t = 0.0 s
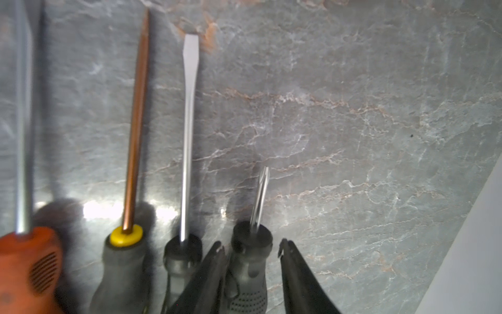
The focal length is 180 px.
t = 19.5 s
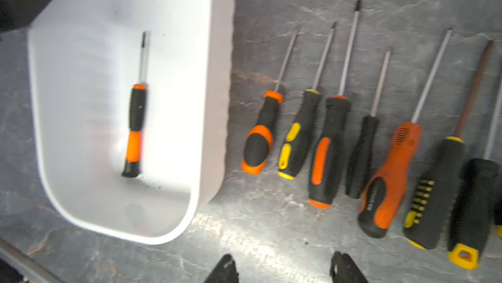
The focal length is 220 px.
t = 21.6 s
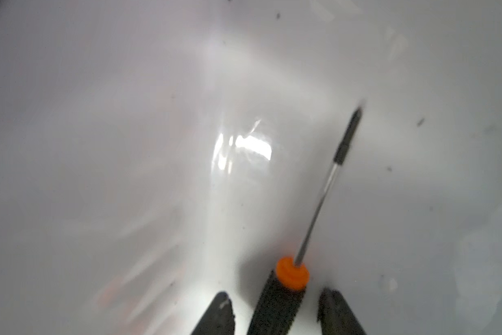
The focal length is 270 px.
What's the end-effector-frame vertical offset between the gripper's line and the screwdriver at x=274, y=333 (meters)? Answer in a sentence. In the end effector frame, the vertical misalignment between the approach axis and the screwdriver at x=274, y=333 is 0.007 meters down.
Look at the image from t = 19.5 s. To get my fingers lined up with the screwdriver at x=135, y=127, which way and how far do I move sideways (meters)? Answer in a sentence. The lateral move that lines the hand up with the screwdriver at x=135, y=127 is 0.162 meters left.
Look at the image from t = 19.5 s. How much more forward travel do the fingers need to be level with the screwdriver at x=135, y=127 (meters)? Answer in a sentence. In the gripper's forward direction, the gap from the tips to the screwdriver at x=135, y=127 measures 0.158 meters.
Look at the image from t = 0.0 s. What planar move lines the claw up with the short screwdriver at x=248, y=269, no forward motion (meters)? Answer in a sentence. Pointing the fingers straight at the short screwdriver at x=248, y=269 calls for a shift of 0.002 meters left and 0.010 meters down.
